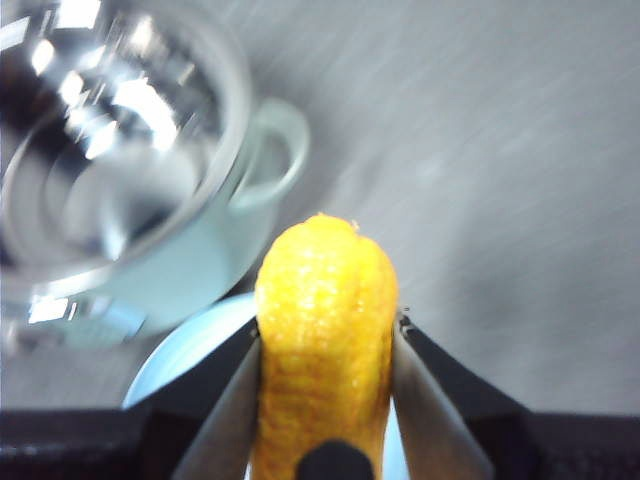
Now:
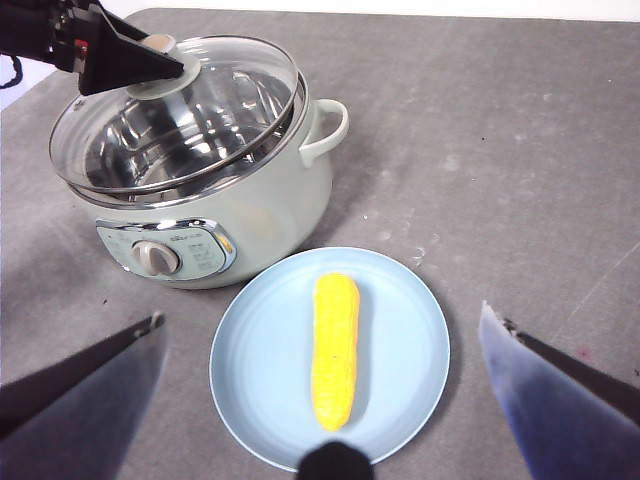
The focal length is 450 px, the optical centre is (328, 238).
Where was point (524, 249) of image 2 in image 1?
[501, 312]
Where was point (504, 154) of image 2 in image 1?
[496, 166]
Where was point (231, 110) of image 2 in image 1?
[143, 69]
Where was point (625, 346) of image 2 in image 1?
hidden
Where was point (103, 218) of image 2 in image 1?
out of view
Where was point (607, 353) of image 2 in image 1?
hidden
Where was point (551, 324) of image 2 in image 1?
hidden
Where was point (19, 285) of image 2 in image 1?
out of view
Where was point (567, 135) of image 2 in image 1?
[574, 149]
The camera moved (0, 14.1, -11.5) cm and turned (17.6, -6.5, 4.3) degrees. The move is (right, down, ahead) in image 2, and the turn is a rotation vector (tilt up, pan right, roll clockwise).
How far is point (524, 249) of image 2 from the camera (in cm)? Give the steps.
In image 1: (501, 312)
Lens distortion: small
Without the rotation = (501, 312) rotated by (-17.6, 6.5, -4.3) degrees = (597, 457)
Disparity in y = 457 - 249 = 208 px
Pixels from centre = 457 - 238 = 219 px
Depth = (focal length * move down - pixels from centre * move ahead) / disparity = (450 * 14.1 - 219 * (-11.5)) / 208 = (6345 - (-2518.5)) / 208 = 8863.5 / 208 = 42.6 cm
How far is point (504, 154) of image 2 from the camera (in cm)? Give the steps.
In image 1: (496, 166)
Lens distortion: small
Without the rotation = (496, 166) rotated by (-17.6, 6.5, -4.3) degrees = (555, 290)
Disparity in y = 290 - 154 = 136 px
Pixels from centre = 290 - 238 = 52 px
Depth = (focal length * move down - pixels from centre * move ahead) / disparity = (450 * 14.1 - 52 * (-11.5)) / 136 = (6345 - (-598)) / 136 = 6943 / 136 = 51.1 cm
